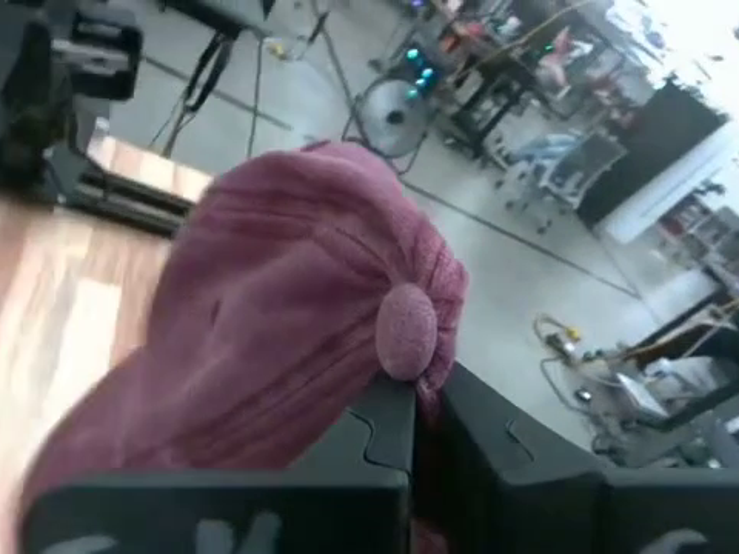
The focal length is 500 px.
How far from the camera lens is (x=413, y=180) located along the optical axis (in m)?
3.60

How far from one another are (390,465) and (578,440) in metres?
2.96

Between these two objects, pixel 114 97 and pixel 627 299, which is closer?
pixel 114 97

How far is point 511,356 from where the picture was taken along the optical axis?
9.333 ft

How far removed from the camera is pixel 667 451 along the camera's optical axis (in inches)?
107.59

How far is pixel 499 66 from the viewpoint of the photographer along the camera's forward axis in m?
4.43

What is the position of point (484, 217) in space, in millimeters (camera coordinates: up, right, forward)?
(467, 903, 3946)

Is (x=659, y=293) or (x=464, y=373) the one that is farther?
(x=659, y=293)

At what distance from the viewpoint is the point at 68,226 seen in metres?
0.59

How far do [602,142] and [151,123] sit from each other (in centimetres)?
370.0

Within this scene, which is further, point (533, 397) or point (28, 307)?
point (533, 397)

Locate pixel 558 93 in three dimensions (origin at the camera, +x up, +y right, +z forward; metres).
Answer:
(1.644, 1.685, 4.453)

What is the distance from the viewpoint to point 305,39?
14.185 ft

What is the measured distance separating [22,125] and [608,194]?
500.6 cm

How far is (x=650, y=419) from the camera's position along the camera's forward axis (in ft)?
9.70

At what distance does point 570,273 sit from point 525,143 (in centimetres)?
126.9

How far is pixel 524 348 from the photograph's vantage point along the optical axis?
299.9 centimetres

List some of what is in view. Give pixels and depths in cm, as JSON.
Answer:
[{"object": "top button", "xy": [405, 327], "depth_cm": 9.3}]
